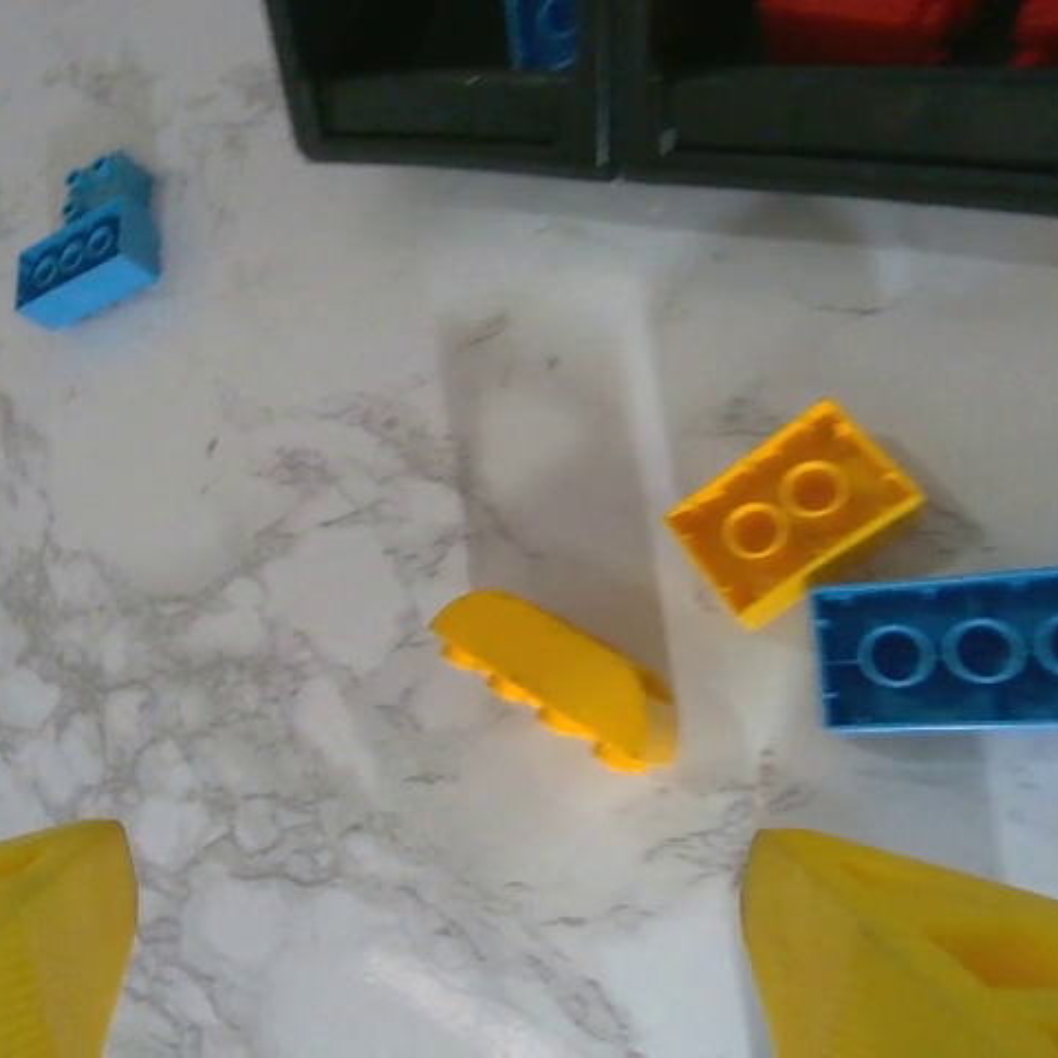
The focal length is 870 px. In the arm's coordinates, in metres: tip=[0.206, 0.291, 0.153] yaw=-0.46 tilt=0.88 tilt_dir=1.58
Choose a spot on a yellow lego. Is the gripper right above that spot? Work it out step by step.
Yellow lego: pixel (818, 497)
Going straight down, the gripper lands at: (717, 852)
Error right in the picture ≈ 0.034 m
Error up in the picture ≈ 0.078 m
Picture right, in the arm's axes = (cos(yaw), sin(yaw)) = (cos(-0.46), sin(-0.46)) = (0.896, -0.444)
Picture up, in the arm's axes = (-sin(yaw), cos(yaw)) = (0.444, 0.896)
Move = error right · picture right + error up · picture up = 0.034 · (0.896, -0.444) + 0.078 · (0.444, 0.896) = (0.065, 0.055) m
Target = tip + move = (0.206, 0.291) + (0.065, 0.055) = (0.271, 0.346) m
Length of the move = √(0.065² + 0.055²) = 0.085 m
Lined up (within 0.02 m)? 0.085 ≥ 0.02, so no
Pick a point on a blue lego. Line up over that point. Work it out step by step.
Blue lego: pixel (1030, 649)
Going straight down, the gripper lands at: (717, 852)
Error right in the picture ≈ 0.069 m
Error up in the picture ≈ 0.040 m
Picture right, in the arm's axes = (cos(yaw), sin(yaw)) = (cos(-0.46), sin(-0.46)) = (0.896, -0.444)
Picture up, in the arm's axes = (-sin(yaw), cos(yaw)) = (0.444, 0.896)
Move = error right · picture right + error up · picture up = 0.069 · (0.896, -0.444) + 0.040 · (0.444, 0.896) = (0.080, 0.005) m
Target = tip + move = (0.206, 0.291) + (0.080, 0.005) = (0.286, 0.296) m
Length of the move = √(0.080² + 0.005²) = 0.080 m
Lined up to begin with (within 0.02 m)? 0.080 ≥ 0.02, so no
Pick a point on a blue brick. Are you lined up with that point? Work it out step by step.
Blue brick: pixel (98, 263)
Going straight down, the gripper lands at: (717, 852)
Error right in the picture ≈ -0.225 m
Error up in the picture ≈ 0.228 m
Picture right, in the arm's axes = (cos(yaw), sin(yaw)) = (cos(-0.46), sin(-0.46)) = (0.896, -0.444)
Picture up, in the arm's axes = (-sin(yaw), cos(yaw)) = (0.444, 0.896)
Move = error right · picture right + error up · picture up = -0.225 · (0.896, -0.444) + 0.228 · (0.444, 0.896) = (-0.100, 0.304) m
Target = tip + move = (0.206, 0.291) + (-0.100, 0.304) = (0.106, 0.595) m
Length of the move = √((-0.100)² + 0.304²) = 0.320 m
Lined up (within 0.02 m)? 0.320 ≥ 0.02, so no
